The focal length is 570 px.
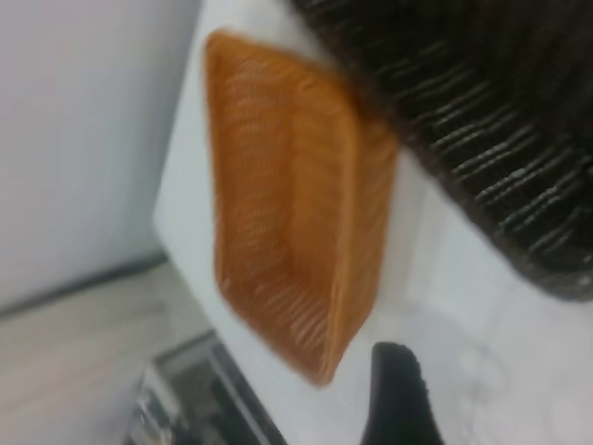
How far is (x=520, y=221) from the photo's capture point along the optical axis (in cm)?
30.6

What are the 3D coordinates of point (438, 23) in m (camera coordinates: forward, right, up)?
(0.383, 0.093, 0.131)

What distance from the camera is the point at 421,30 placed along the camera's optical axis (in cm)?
37.4

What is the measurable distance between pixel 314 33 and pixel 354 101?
49mm

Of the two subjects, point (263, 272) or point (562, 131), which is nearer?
point (562, 131)

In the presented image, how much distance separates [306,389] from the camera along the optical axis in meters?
0.744

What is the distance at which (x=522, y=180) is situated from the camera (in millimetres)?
323

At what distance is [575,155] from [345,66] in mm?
145

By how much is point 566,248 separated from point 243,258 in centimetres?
37.2

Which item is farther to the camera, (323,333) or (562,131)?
(323,333)

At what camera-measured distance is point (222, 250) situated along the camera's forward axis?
1.939 ft

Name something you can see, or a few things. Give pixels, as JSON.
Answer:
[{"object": "black basket", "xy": [486, 118]}]

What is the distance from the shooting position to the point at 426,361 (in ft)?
1.818

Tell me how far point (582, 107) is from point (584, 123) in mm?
11

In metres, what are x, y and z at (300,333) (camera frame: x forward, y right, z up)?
(0.562, 0.004, -0.109)

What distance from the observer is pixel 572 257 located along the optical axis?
29.4 centimetres

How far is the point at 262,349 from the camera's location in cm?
82.2
